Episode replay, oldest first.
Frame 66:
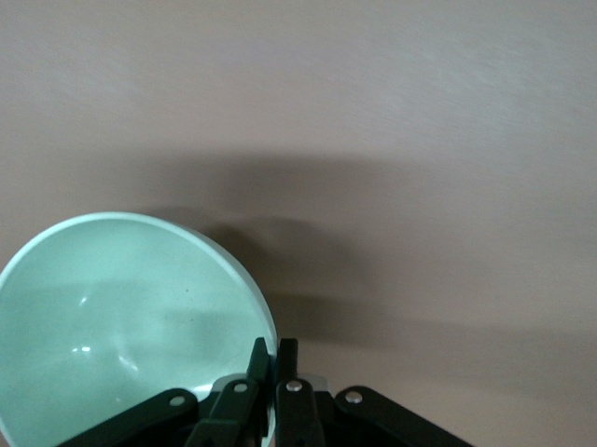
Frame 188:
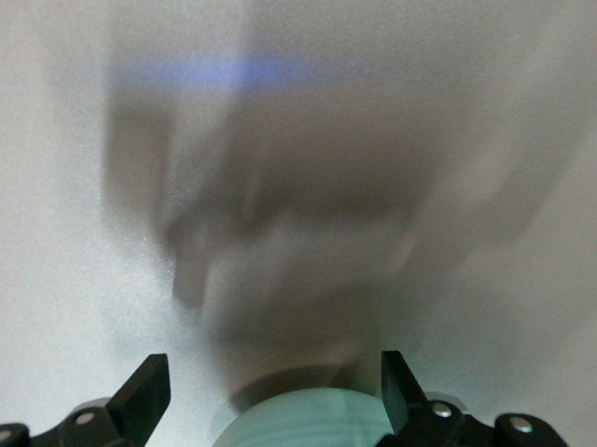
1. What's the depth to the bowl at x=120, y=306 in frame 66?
Approx. 18 centimetres
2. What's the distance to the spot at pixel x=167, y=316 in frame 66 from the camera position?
Approx. 19 centimetres
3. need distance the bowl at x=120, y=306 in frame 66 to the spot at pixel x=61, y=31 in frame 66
Approx. 15 centimetres
